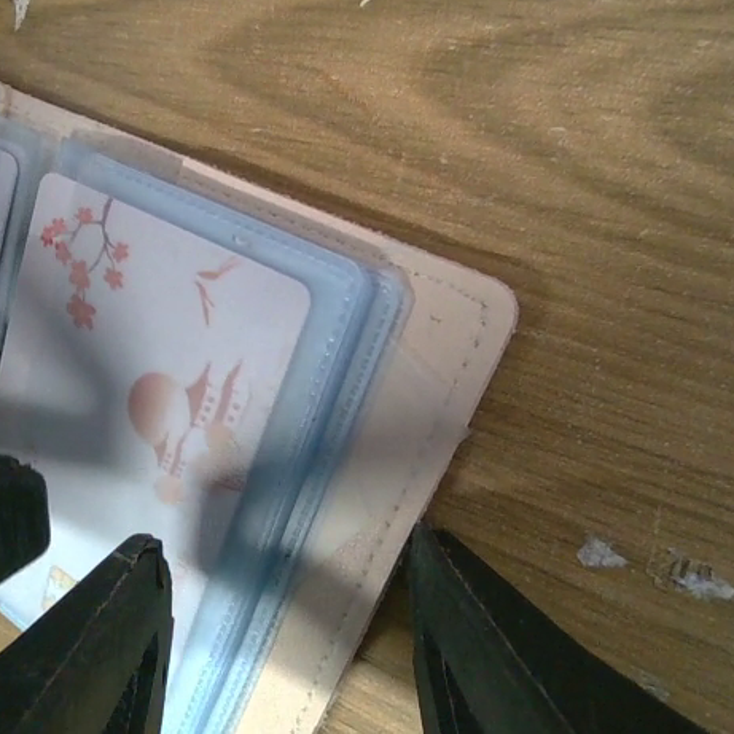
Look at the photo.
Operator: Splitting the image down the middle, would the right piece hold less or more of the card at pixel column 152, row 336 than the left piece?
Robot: Less.
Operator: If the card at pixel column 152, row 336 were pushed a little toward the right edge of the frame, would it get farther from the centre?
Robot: No.
